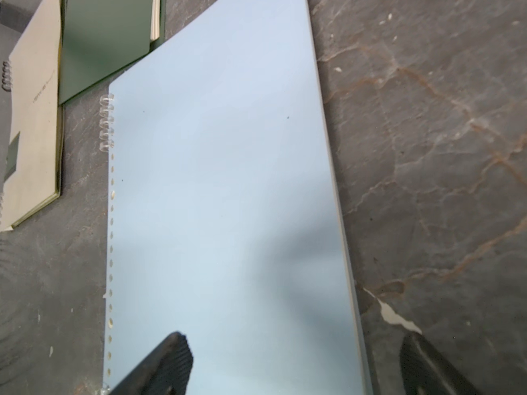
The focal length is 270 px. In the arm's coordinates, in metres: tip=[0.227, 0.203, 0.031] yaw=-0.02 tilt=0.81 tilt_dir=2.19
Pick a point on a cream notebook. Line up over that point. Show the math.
Cream notebook: at (31, 177)
Going straight down, the gripper lands at: (323, 329)
Error right in the image ≈ -0.373 m
Error up in the image ≈ 0.099 m
Image right, in the arm's axes = (cos(yaw), sin(yaw)) = (cos(-0.02), sin(-0.02)) = (1.000, -0.020)
Image up, in the arm's axes = (-sin(yaw), cos(yaw)) = (0.020, 1.000)
Move = error right × image right + error up × image up = -0.373 × (1.000, -0.020) + 0.099 × (0.020, 1.000) = (-0.371, 0.106) m
New position = tip + move = (0.227, 0.203) + (-0.371, 0.106) = (-0.144, 0.309) m
Length of the move = √((-0.371)² + 0.106²) = 0.386 m
Already lined up (within 0.02 m)? 0.386 ≥ 0.02, so no
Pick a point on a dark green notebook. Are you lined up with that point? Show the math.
Dark green notebook: at (106, 33)
Going straight down, the gripper lands at: (323, 329)
Error right in the image ≈ -0.221 m
Error up in the image ≈ 0.213 m
Image right, in the arm's axes = (cos(yaw), sin(yaw)) = (cos(-0.02), sin(-0.02)) = (1.000, -0.020)
Image up, in the arm's axes = (-sin(yaw), cos(yaw)) = (0.020, 1.000)
Move = error right × image right + error up × image up = -0.221 × (1.000, -0.020) + 0.213 × (0.020, 1.000) = (-0.217, 0.217) m
New position = tip + move = (0.227, 0.203) + (-0.217, 0.217) = (0.010, 0.420) m
Length of the move = √((-0.217)² + 0.217²) = 0.307 m
Lined up (within 0.02 m)? 0.307 ≥ 0.02, so no
